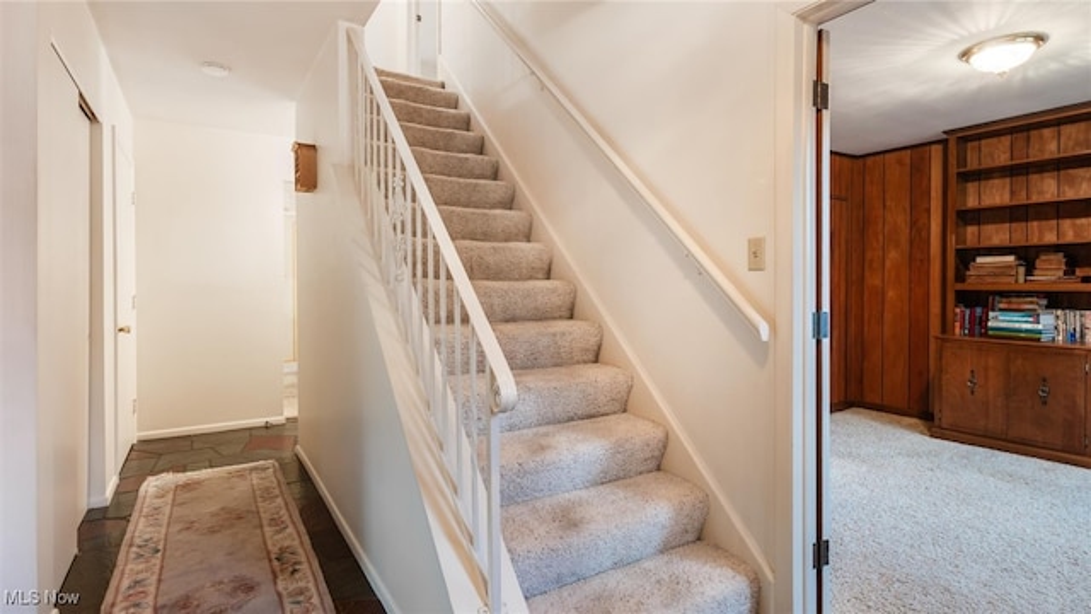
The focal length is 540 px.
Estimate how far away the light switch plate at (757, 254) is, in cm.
180.5
